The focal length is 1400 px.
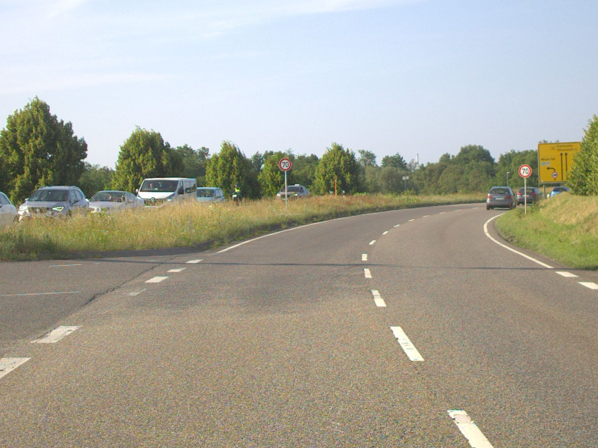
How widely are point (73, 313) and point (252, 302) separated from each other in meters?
2.93

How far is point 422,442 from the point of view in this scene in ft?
28.2

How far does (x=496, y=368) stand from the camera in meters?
12.1

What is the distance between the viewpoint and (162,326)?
15256 mm

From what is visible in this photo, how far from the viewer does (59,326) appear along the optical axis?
15.2 metres

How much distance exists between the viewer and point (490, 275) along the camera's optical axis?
83.9 feet

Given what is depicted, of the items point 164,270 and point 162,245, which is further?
point 162,245

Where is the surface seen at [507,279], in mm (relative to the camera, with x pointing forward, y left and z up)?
(24268, -3606, -961)

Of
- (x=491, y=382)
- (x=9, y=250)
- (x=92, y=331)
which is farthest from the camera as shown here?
(x=9, y=250)

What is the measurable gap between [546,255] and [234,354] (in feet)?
70.4

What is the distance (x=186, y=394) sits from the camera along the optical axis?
10.3 metres

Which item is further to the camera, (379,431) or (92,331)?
(92,331)

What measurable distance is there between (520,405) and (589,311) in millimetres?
8453

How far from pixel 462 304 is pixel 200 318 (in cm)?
412

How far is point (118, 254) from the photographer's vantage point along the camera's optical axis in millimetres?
29657

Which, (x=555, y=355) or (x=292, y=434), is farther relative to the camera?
(x=555, y=355)

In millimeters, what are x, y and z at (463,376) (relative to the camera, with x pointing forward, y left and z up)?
(11524, -1349, -1244)

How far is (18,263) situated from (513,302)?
35.9 ft

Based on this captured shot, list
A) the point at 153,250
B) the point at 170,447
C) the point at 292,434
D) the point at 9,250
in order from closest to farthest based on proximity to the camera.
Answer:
the point at 170,447 < the point at 292,434 < the point at 9,250 < the point at 153,250

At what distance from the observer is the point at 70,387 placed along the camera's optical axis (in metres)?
10.7

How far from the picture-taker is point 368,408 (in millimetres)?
9864

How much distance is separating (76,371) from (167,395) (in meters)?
1.47

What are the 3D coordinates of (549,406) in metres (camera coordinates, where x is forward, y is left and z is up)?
(10.14, -1.80, -1.31)
